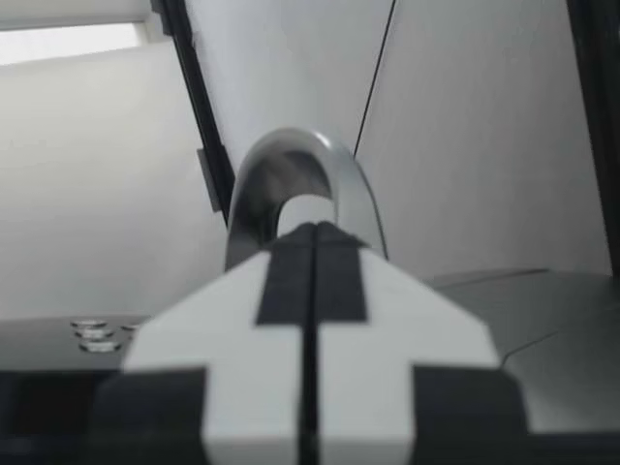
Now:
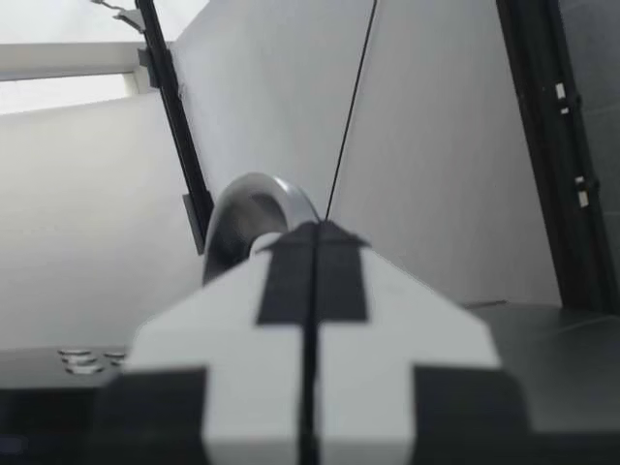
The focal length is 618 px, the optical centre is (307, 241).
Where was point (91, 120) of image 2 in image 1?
[101, 71]
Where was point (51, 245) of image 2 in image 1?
[63, 201]
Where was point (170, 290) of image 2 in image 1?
[184, 247]
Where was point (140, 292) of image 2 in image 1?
[155, 249]
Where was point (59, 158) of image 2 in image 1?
[69, 110]
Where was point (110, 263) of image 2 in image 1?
[124, 219]
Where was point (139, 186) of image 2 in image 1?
[152, 140]
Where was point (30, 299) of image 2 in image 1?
[43, 256]
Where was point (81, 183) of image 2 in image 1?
[92, 137]
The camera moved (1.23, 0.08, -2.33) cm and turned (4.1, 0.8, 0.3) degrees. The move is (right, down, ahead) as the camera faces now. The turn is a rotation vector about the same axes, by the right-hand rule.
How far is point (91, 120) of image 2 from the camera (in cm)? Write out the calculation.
In image 1: (101, 71)
Lens distortion: small
Corrected for the turn = (101, 71) rotated by (-4.1, -0.8, -0.3) degrees = (94, 118)
Shift in x = 94 − 91 = 3 px, too small to triangulate
Estimated depth ≈ 84.4 cm
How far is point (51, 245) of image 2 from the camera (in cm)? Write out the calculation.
In image 1: (63, 201)
Lens distortion: small
Corrected for the turn = (63, 201) rotated by (-4.1, -0.8, -0.3) degrees = (53, 246)
Shift in x = 53 − 51 = 2 px, too small to triangulate
Estimated depth ≈ 81.4 cm
